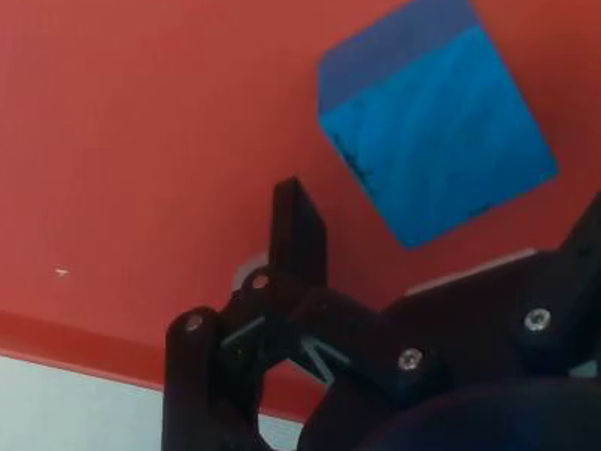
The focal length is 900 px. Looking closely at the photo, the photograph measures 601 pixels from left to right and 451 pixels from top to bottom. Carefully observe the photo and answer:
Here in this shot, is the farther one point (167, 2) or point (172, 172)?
point (172, 172)

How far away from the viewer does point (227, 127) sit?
29.3 centimetres

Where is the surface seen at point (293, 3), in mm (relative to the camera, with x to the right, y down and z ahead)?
(-2, -65, 271)

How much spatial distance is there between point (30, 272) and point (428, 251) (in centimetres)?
14.1

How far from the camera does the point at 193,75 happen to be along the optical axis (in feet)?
0.931

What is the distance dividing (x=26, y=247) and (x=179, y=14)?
103mm

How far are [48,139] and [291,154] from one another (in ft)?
0.257

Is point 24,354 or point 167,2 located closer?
point 167,2

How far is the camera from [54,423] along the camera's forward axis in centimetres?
36.4

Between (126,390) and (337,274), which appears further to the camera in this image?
(126,390)

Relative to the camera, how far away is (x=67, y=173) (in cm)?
30.3

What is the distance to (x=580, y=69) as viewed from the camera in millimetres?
279

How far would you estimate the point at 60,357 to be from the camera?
335 mm

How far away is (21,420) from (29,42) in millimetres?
159

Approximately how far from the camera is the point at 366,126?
8.72 inches

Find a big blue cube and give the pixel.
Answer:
(434,133)

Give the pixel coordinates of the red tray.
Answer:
(73, 61)

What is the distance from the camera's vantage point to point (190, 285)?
327mm

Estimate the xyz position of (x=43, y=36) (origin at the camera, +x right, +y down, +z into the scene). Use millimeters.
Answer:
(-77, -57, 279)
